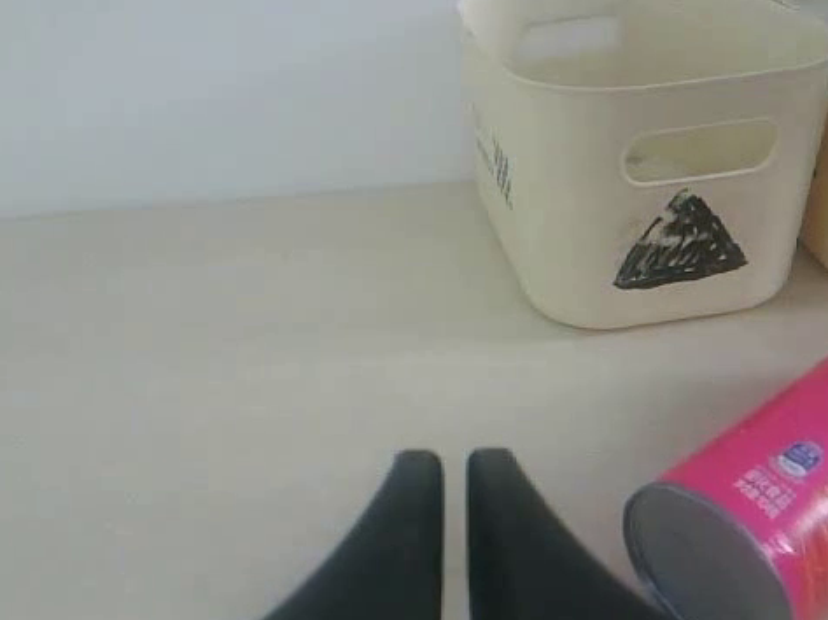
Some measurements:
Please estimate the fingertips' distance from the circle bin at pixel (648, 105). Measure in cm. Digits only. 31.6
